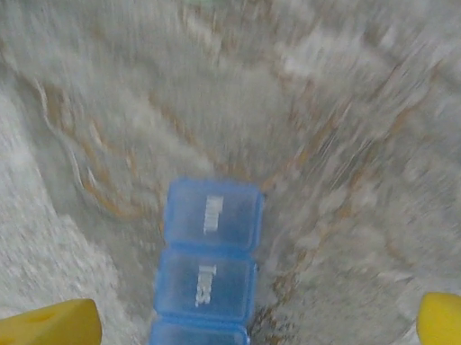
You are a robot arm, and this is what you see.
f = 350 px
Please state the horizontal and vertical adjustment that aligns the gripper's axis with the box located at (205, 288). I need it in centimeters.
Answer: 2.1 cm left; 2.8 cm down.
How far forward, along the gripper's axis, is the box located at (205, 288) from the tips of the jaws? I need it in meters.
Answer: Roughly 0.040 m.
